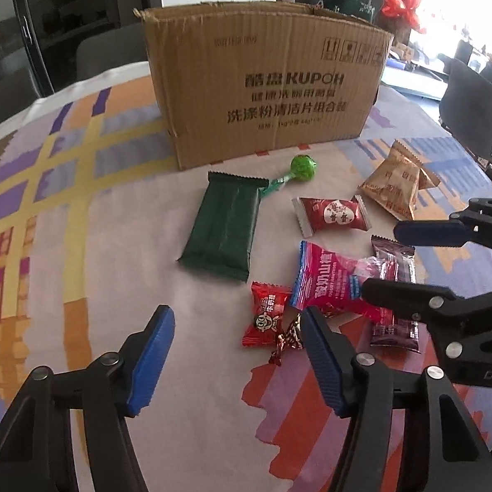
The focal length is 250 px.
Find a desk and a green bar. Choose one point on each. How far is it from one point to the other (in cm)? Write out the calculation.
Desk: at (33, 228), depth: about 20.9 cm
Green bar: at (225, 226), depth: about 19.3 cm
Gap in the image plane: about 21.0 cm
Depth gap = 20.9 - 19.3 = 1.6 cm
Total distance = sqrt(gap in the image plane^2 + depth gap^2) = sqrt(21.0^2 + 1.6^2) = 21.1 cm
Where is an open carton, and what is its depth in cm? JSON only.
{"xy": [265, 79], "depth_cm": 17.8}
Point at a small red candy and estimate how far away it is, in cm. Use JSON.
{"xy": [266, 313], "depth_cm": 15.3}
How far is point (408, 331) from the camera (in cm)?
14.8
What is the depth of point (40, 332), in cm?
15.3
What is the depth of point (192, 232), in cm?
19.3
